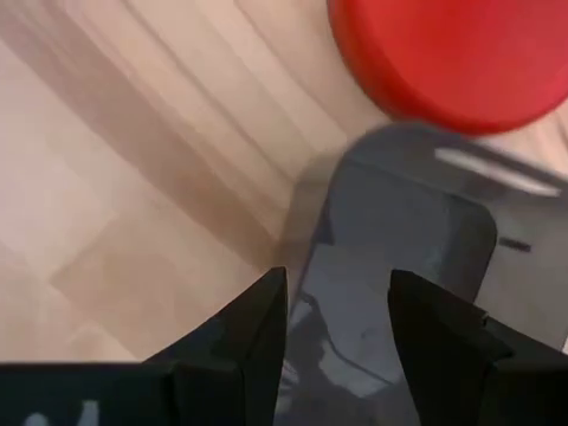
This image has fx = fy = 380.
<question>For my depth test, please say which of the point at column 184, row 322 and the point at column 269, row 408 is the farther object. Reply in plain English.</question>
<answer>The point at column 184, row 322 is more distant.</answer>
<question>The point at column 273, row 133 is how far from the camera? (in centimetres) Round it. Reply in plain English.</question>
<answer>About 19 cm from the camera.</answer>
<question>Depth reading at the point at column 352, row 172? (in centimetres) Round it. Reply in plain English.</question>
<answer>The depth is 20 cm.</answer>
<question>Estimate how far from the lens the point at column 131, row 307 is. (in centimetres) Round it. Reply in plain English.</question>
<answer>It's roughly 20 cm from the lens.</answer>
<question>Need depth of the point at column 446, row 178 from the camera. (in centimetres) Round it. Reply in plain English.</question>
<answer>The camera is 20 cm from the point at column 446, row 178.</answer>
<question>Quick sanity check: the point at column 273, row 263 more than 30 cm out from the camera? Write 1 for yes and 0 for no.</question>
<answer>0</answer>
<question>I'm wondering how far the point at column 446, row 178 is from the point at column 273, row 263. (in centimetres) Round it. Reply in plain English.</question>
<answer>~10 cm</answer>
